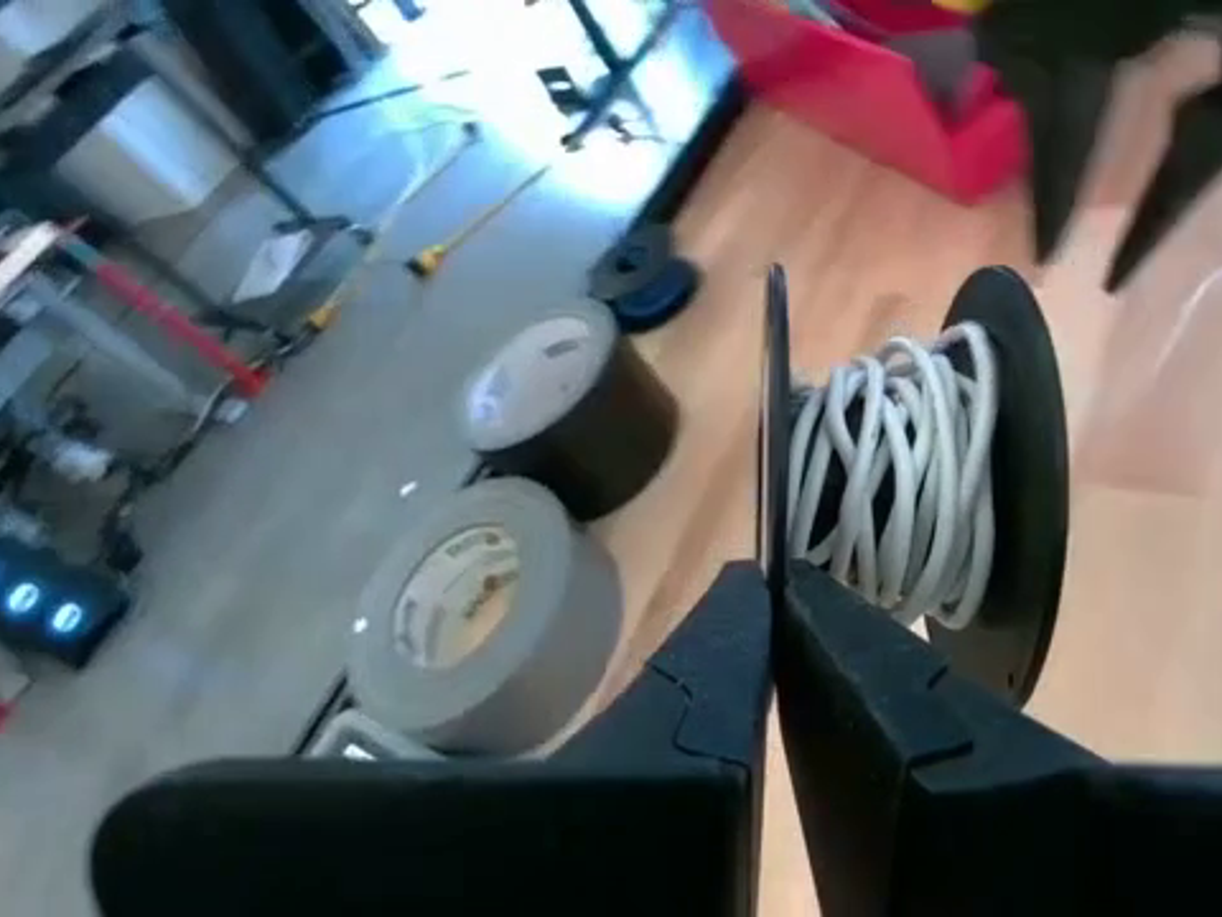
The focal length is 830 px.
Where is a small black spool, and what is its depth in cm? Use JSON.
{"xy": [642, 278], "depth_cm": 53.1}
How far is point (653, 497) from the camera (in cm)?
45.4
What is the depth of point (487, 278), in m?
2.617
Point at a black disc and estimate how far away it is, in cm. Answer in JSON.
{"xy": [999, 650], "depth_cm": 12.6}
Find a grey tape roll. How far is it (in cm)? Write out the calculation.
Position in the image: (500, 627)
Opposite edges: (405, 733), (569, 522)
Size in pixels = sqrt((569 - 405)^2 + (733 - 522)^2) = 267 px
Real size: about 12.1 cm
Distance = focal length * real size / size in pixels = 830 * 12.1 / 267 = 37.6 cm
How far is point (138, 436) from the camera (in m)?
3.119
